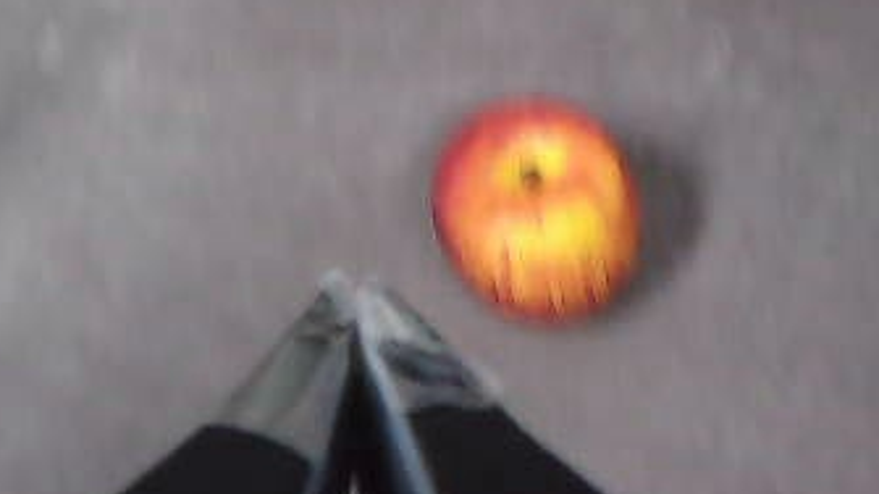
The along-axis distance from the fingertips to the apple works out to 0.229 m.
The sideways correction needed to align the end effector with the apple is 0.059 m to the right.
